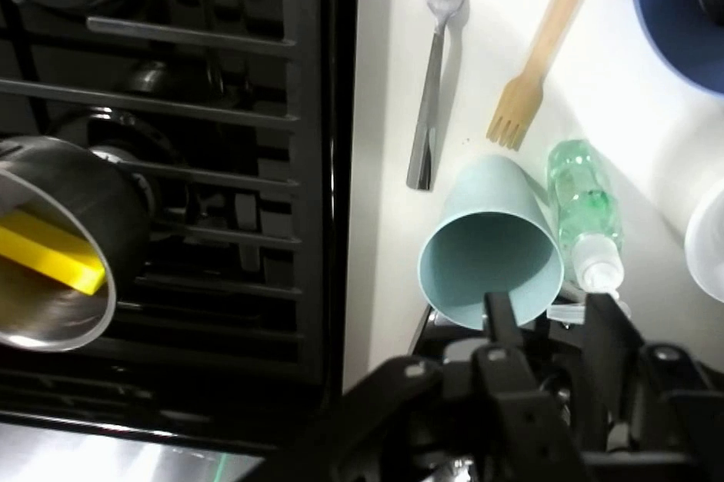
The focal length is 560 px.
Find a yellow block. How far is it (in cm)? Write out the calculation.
Pixel: (46, 250)
Endpoints: (38, 273), (59, 229)
Span in the image = sqrt((59 - 38)^2 + (273 - 229)^2) = 49 px
Real span: about 3.7 cm
Depth = focal length * real span / span in the image = 560 * 3.7 / 49 = 42.3 cm
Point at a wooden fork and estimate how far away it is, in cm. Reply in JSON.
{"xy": [522, 101], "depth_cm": 41.5}
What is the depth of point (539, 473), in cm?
8.2
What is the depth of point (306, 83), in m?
0.387
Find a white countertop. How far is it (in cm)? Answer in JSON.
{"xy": [386, 238], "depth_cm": 49.0}
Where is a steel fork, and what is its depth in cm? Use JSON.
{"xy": [430, 111], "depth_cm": 41.8}
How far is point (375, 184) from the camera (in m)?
0.462
